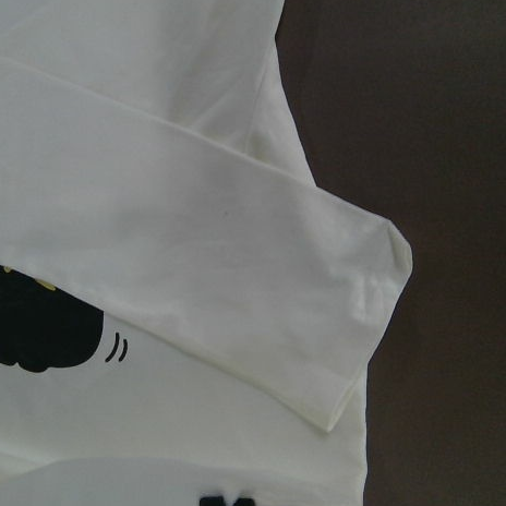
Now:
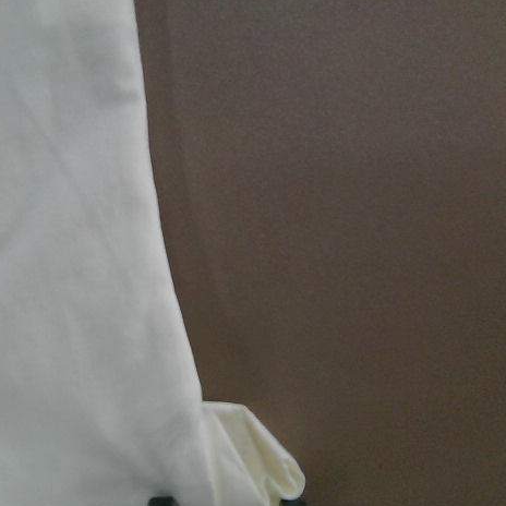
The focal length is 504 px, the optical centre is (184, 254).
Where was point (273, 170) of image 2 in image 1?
[422, 53]
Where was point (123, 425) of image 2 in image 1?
[316, 188]
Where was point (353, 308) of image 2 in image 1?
[460, 133]
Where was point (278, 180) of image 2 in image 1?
[425, 59]
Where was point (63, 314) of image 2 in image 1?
[290, 128]
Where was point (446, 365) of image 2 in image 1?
out of view
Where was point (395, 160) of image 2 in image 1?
[498, 49]
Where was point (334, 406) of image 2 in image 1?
[440, 189]
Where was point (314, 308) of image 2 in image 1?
[436, 132]
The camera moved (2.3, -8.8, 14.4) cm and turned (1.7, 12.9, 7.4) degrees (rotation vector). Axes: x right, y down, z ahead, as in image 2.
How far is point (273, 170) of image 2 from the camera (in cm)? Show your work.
Same point in image 1: (422, 53)
Lens distortion: small
Corrected for the turn = (422, 53) rotated by (-1.7, -12.9, -7.4) degrees = (269, 64)
Parallax in y = 64 - 170 = -106 px
Pixels from centre = 64 - 254 = -190 px
Depth = (focal length * move down - pixels from centre * move ahead) / parallax = (504 * (-8.8) - (-190) * 14.4) / (-106) = (-4435.2 - (-2736)) / (-106) = -1699.2 / (-106) = 16.0 cm
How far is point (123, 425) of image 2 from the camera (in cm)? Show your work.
Same point in image 1: (316, 188)
Lens distortion: small
Corrected for the turn = (316, 188) rotated by (-1.7, -12.9, -7.4) degrees = (191, 196)
Parallax in y = 196 - 425 = -229 px
Pixels from centre = 196 - 254 = -58 px
Depth = (focal length * move down - pixels from centre * move ahead) / parallax = (504 * (-8.8) - (-58) * 14.4) / (-229) = (-4435.2 - (-835.2)) / (-229) = -3600 / (-229) = 15.7 cm
